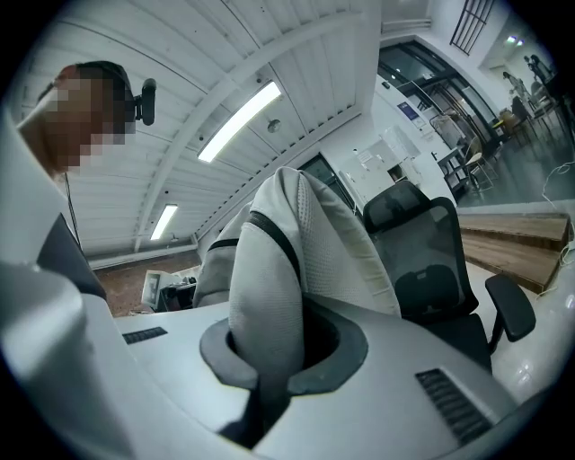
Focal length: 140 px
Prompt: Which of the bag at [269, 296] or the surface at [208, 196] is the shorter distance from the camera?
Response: The bag at [269, 296]

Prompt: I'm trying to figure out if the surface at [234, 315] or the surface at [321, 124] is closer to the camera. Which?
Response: The surface at [234, 315]

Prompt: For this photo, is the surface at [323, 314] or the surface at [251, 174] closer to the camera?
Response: The surface at [323, 314]

